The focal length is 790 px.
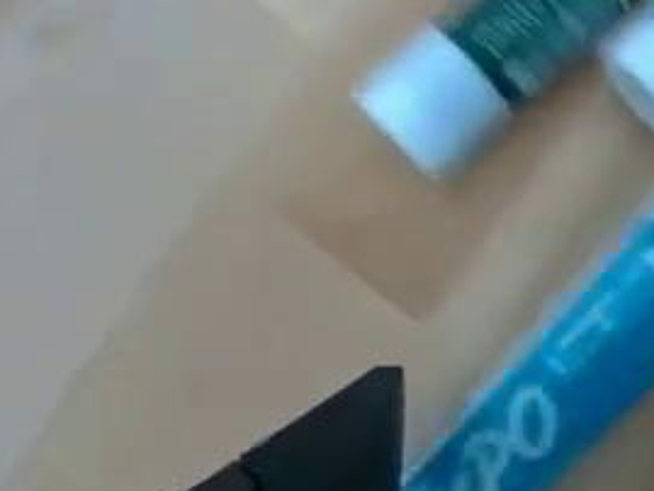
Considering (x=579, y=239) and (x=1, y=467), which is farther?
(x=1, y=467)

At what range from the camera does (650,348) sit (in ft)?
0.33

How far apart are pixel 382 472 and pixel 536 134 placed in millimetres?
63

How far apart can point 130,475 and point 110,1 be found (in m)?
0.09

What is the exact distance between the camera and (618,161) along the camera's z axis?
0.391 feet

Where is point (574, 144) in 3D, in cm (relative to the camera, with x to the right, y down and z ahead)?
(4.0, -1.6, 12.3)

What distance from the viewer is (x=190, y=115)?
153 mm

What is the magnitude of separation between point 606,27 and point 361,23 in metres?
0.05

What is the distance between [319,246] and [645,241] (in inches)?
2.21

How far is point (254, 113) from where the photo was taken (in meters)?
0.15

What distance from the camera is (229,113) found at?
0.491ft

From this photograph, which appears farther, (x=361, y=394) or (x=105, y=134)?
(x=105, y=134)

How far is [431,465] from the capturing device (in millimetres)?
112

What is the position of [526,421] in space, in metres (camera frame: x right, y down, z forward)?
(0.027, 0.024, 0.104)

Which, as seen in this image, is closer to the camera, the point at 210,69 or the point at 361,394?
the point at 361,394

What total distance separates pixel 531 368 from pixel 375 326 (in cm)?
3.1

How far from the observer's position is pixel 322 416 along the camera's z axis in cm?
8.8

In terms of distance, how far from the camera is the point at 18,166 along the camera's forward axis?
0.17 m

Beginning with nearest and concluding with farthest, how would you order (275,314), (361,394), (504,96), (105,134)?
1. (361,394)
2. (504,96)
3. (275,314)
4. (105,134)

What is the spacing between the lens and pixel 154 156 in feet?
0.51

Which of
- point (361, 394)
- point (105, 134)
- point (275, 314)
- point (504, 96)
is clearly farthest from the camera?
point (105, 134)

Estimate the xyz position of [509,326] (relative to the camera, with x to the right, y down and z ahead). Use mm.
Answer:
(29, 13, 121)

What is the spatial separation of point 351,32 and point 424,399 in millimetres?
66
